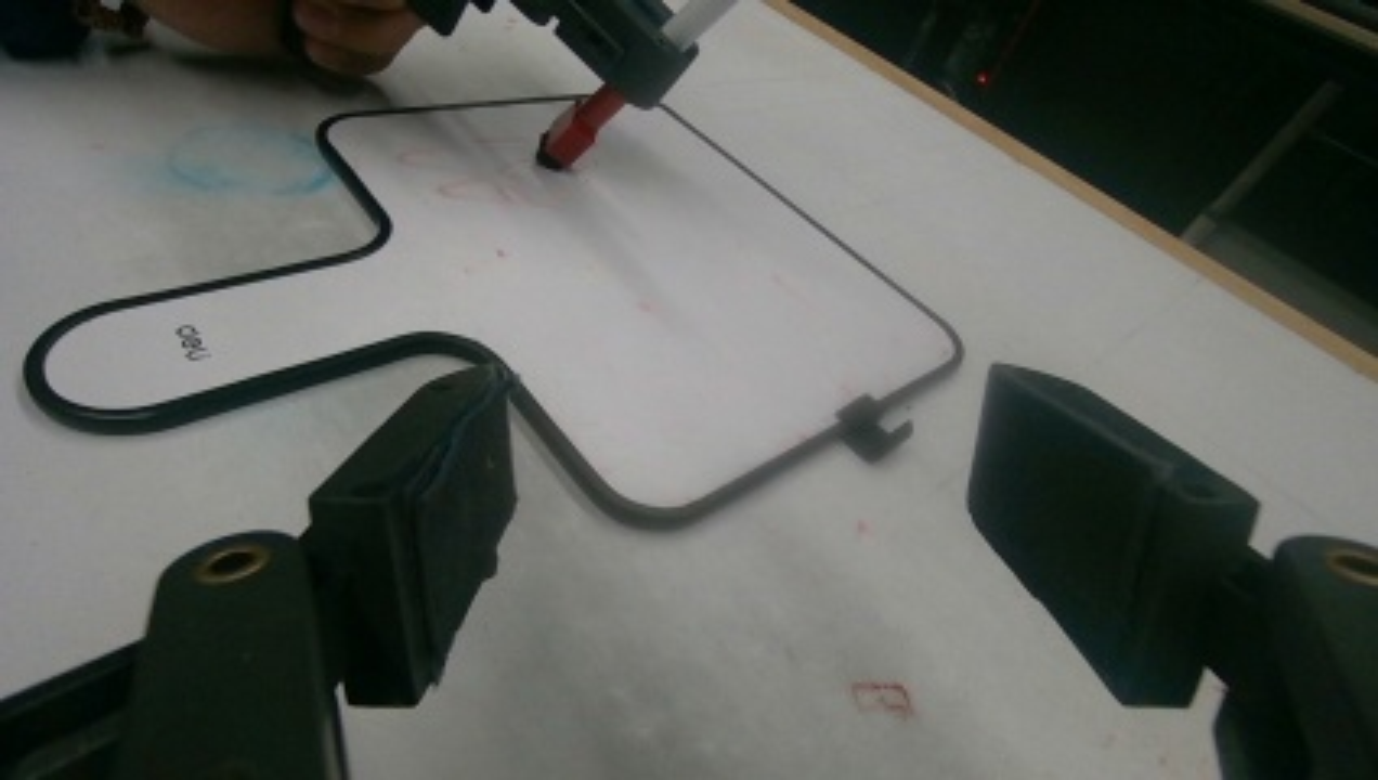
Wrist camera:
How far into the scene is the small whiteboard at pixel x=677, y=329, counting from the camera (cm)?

I'd say 22.1 cm.

